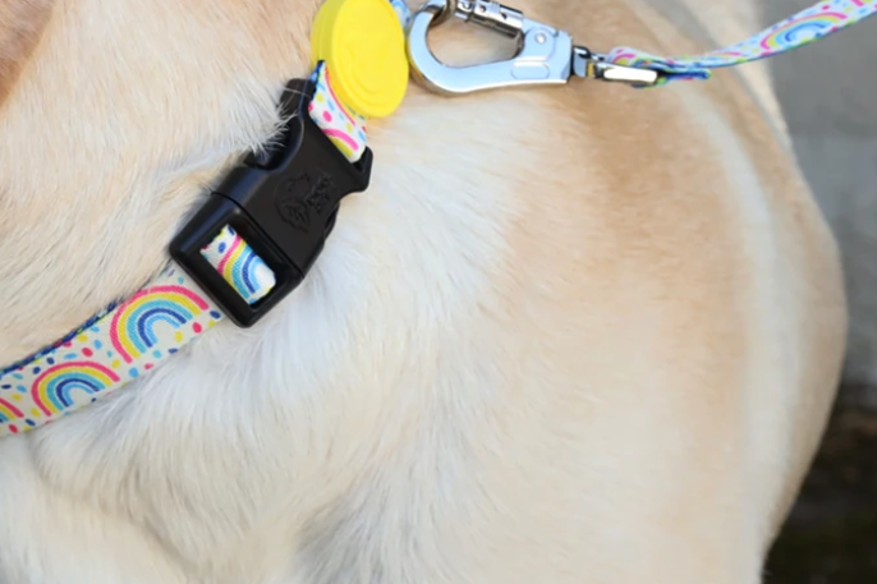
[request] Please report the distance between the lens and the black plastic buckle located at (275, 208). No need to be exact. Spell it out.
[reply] Fifty-three centimetres
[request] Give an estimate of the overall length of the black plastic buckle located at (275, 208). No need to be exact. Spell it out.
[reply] Six centimetres
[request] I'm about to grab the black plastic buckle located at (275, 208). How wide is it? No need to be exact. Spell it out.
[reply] Three centimetres
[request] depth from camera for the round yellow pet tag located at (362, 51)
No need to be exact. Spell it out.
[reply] Fifty-five centimetres
